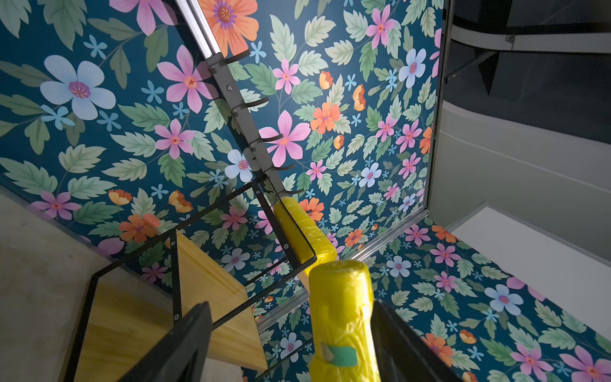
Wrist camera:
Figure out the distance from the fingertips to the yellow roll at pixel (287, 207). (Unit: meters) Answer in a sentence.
Distance is 0.280 metres.
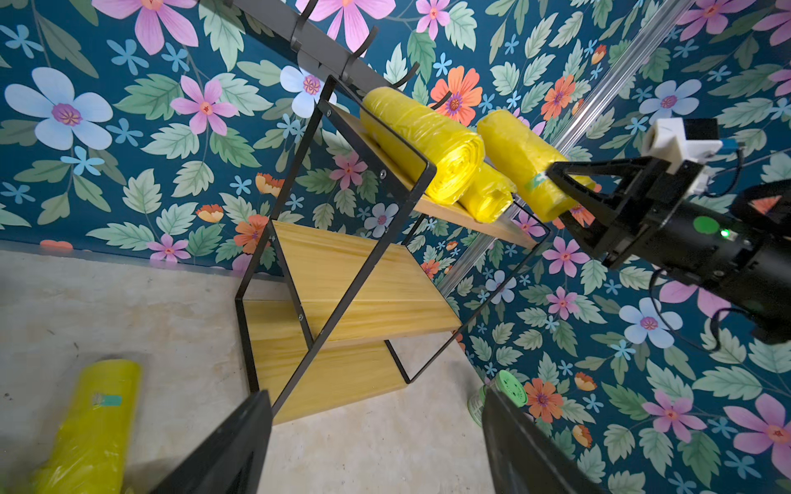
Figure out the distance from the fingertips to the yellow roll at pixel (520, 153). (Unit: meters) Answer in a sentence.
Distance is 0.268 metres.
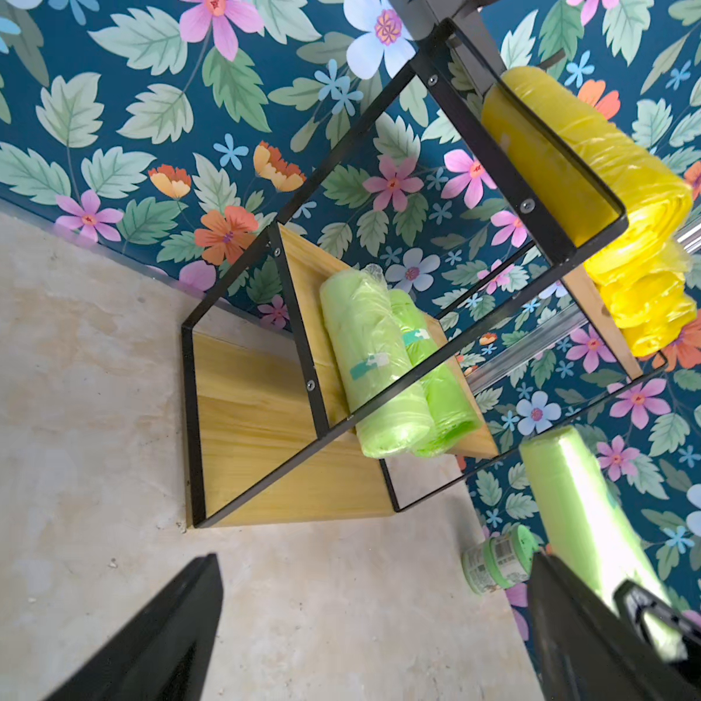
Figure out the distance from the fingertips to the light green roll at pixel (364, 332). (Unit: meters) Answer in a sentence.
Distance is 0.205 metres.
